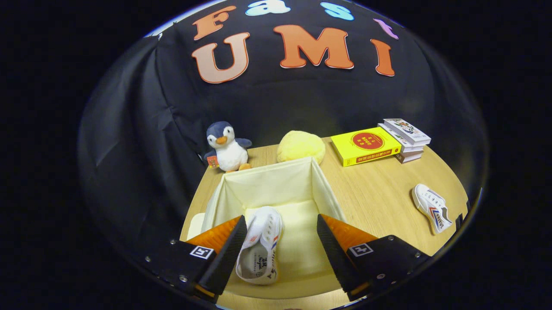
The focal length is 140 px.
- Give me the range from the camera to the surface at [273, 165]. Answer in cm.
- 28.2 cm.
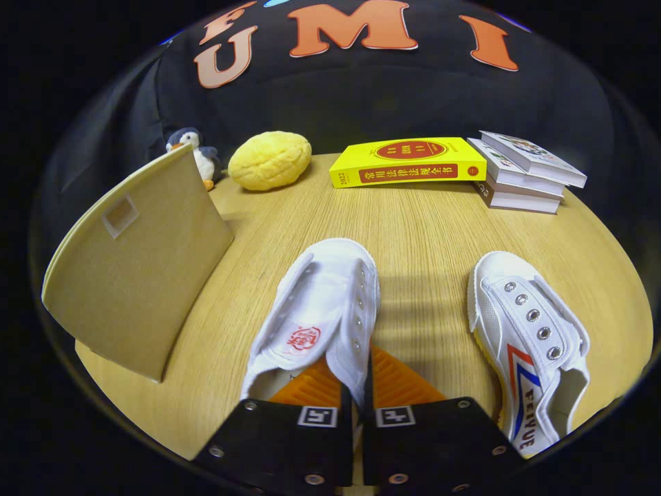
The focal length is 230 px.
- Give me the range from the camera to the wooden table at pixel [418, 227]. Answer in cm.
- 28.2 cm.
